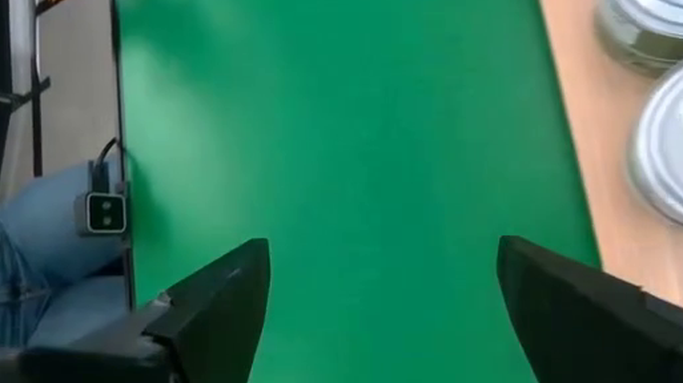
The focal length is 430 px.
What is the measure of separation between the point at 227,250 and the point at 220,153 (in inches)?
3.97

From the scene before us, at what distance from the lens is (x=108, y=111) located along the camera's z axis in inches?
21.82

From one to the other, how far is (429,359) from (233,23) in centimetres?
38.1

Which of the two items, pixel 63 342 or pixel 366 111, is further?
pixel 63 342

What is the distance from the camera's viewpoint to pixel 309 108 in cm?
40.7

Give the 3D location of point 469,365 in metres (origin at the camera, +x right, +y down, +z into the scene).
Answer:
(0.096, 0.130, 0.327)

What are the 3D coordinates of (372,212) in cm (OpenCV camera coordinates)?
(2.6, 1.7, 37.1)

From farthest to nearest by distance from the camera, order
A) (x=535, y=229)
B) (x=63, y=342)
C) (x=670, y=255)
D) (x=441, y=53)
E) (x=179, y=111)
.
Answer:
(x=63, y=342) > (x=179, y=111) > (x=441, y=53) > (x=535, y=229) > (x=670, y=255)

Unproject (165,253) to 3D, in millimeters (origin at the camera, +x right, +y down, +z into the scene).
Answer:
(-193, 68, 476)

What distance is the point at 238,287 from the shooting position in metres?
0.09

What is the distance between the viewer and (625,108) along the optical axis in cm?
25.7

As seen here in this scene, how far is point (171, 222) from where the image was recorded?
0.48 meters

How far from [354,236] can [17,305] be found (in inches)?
24.92

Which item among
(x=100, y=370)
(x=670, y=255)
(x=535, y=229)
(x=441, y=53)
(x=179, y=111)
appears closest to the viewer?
(x=100, y=370)

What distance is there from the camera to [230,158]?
1.459 ft

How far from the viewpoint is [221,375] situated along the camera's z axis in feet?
0.26

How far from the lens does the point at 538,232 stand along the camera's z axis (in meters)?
0.31

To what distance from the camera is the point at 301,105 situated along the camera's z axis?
1.352 feet

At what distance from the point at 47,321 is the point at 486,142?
2.432 ft

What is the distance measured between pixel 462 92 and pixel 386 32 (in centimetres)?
8.9

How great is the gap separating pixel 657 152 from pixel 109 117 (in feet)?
1.87

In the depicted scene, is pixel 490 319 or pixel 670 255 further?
pixel 490 319

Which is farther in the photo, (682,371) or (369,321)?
(369,321)
